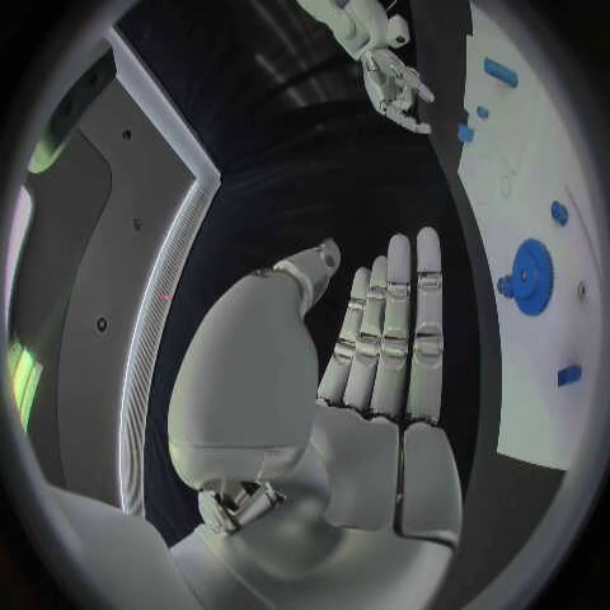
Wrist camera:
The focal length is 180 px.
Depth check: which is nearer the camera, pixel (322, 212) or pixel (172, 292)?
pixel (322, 212)
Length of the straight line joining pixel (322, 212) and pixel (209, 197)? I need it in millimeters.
1218 mm
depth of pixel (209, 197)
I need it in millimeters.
1316 mm
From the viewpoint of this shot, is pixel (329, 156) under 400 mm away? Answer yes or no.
no
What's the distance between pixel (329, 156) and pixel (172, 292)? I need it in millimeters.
1296 mm
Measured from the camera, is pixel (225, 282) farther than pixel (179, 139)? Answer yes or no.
no
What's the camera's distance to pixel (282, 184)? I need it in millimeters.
925 mm
